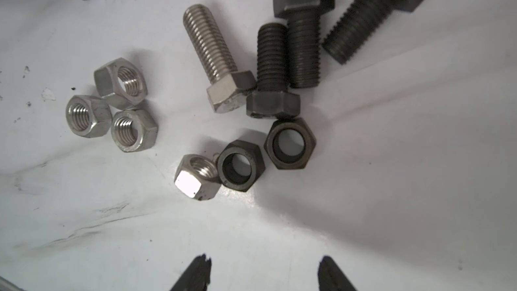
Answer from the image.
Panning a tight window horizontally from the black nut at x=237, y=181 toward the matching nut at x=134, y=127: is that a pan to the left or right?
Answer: left
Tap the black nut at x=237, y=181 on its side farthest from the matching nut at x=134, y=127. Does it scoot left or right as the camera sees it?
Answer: left
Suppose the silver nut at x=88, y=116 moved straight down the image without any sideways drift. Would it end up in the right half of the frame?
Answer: no
